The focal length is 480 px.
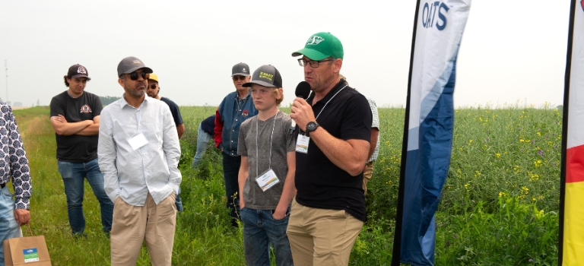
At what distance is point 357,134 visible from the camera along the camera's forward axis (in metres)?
2.60

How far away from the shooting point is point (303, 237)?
295 centimetres

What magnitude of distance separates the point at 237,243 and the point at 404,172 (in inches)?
107

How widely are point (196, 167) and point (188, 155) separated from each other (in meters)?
1.38

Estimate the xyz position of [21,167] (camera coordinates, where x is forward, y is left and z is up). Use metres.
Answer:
(3.62, 2.02, -0.26)

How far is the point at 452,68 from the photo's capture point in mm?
2605

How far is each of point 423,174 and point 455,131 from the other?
6667mm

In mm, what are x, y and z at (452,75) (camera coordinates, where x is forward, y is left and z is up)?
(2613, -868, 310)

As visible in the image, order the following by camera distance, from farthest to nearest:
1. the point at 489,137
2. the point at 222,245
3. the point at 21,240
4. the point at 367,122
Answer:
the point at 489,137 → the point at 222,245 → the point at 21,240 → the point at 367,122

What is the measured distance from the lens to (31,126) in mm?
29156

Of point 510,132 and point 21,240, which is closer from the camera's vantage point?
point 21,240

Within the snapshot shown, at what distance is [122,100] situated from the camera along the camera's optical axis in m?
3.69

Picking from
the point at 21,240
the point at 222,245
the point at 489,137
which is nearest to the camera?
the point at 21,240

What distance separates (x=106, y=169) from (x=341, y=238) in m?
1.94

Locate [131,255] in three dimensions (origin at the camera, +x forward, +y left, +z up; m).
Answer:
(3.67, 1.22, -0.93)

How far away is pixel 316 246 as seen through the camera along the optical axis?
2.75m

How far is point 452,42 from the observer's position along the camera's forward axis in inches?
101

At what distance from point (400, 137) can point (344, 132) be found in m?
6.07

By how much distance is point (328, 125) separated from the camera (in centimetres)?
273

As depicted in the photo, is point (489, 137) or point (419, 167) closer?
point (419, 167)

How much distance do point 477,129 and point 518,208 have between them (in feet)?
15.9

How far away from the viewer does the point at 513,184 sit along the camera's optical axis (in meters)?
5.51

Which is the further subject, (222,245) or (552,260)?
(222,245)
